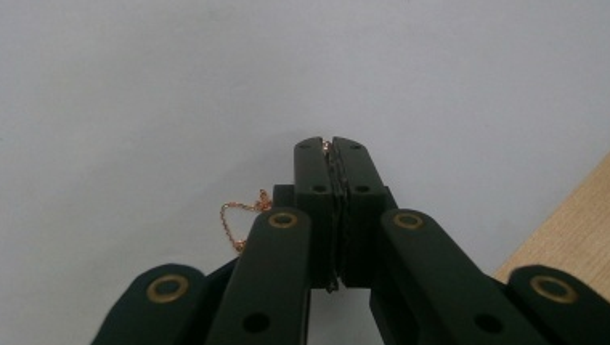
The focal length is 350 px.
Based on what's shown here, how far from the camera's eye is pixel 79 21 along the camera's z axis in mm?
122

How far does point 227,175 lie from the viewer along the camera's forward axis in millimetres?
112

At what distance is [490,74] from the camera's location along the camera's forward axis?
12.6cm

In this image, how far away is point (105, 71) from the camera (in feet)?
0.386

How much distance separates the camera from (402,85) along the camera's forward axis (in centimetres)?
12.3

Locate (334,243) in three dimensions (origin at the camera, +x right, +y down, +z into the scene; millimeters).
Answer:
(7, 18, 88)

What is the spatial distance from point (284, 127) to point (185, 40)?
0.047 metres

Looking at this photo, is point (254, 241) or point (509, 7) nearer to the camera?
point (254, 241)

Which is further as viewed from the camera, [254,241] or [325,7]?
[325,7]

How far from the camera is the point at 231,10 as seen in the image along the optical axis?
4.96 inches

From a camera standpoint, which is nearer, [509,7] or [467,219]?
[467,219]

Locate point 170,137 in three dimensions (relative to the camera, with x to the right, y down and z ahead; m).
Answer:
(-0.044, -0.012, 0.114)

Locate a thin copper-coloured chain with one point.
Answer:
(225, 225)

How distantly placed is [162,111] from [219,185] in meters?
0.032

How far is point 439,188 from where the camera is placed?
114 millimetres

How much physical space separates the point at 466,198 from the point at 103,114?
123mm

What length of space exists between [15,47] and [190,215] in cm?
8.5

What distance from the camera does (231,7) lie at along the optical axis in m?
0.126
